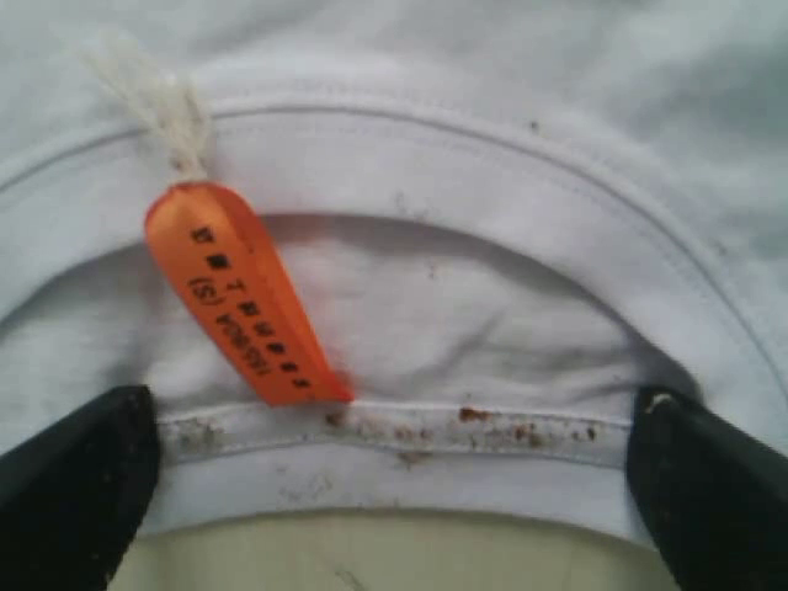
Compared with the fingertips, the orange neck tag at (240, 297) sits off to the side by 2.7 cm left.
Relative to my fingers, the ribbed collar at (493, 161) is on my right.
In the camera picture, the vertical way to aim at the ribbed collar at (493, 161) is up.
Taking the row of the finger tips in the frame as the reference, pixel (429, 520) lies below it.
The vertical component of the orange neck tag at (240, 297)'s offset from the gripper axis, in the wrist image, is 3.2 cm up.
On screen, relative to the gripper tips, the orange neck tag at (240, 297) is higher.
